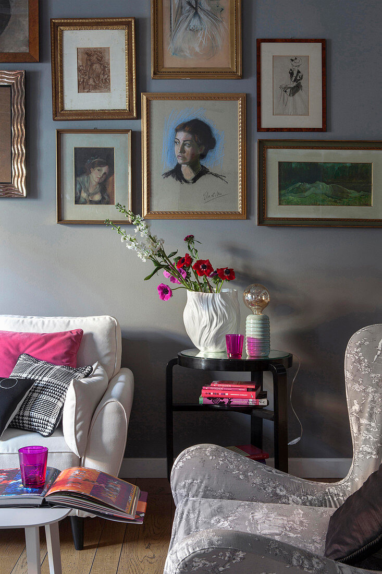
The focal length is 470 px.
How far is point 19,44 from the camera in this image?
8.41 ft

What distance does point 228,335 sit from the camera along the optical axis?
2.15 meters

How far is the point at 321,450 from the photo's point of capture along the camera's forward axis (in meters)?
2.59

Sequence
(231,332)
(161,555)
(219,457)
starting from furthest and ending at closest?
(231,332), (161,555), (219,457)

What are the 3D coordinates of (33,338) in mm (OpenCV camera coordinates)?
(-748, 247, 2236)

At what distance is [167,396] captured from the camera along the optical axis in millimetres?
2297

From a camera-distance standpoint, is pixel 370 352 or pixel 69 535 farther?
pixel 69 535

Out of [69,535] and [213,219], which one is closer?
[69,535]

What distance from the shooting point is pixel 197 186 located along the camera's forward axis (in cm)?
258

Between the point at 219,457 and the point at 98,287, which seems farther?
the point at 98,287

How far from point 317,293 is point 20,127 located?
6.14 ft

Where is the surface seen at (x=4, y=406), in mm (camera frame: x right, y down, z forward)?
(-729, 468, 1842)

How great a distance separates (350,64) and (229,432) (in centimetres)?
213

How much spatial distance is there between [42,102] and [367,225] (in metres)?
1.91

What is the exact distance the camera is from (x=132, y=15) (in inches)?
101

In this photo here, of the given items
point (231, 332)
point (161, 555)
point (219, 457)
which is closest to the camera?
point (219, 457)

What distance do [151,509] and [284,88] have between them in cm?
226

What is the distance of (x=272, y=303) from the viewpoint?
2598 millimetres

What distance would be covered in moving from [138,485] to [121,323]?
85cm

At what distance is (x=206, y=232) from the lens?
102 inches

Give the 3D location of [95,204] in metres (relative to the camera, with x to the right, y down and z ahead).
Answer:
(-0.52, -0.45, 2.59)

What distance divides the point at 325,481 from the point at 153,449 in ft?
3.09

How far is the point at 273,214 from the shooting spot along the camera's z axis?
2.58 meters
